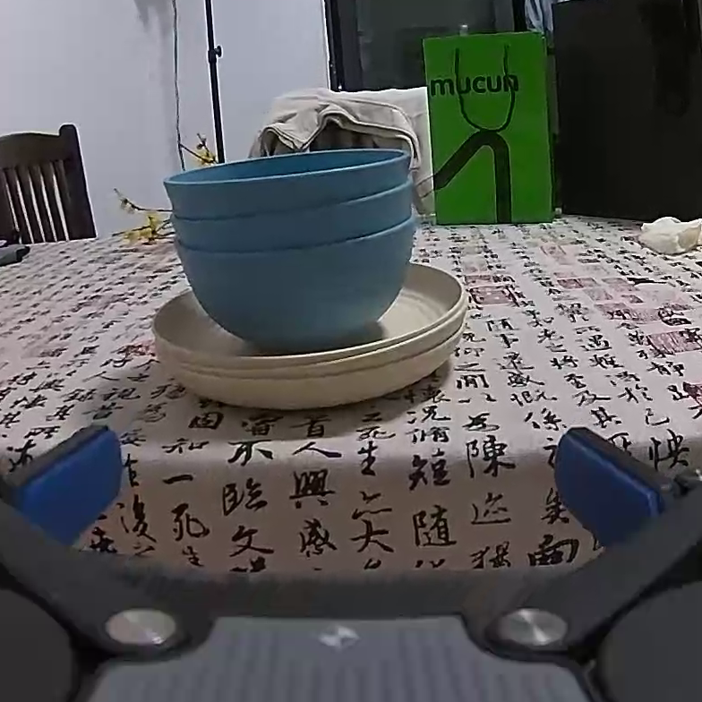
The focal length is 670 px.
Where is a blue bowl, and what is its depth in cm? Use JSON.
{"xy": [291, 297], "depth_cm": 38.5}
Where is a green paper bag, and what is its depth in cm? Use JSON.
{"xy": [484, 79], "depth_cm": 93.5}
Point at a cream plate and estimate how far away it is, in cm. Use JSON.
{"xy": [430, 293], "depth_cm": 48.7}
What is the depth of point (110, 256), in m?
0.927
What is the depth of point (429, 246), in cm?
84.2
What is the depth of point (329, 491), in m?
0.312
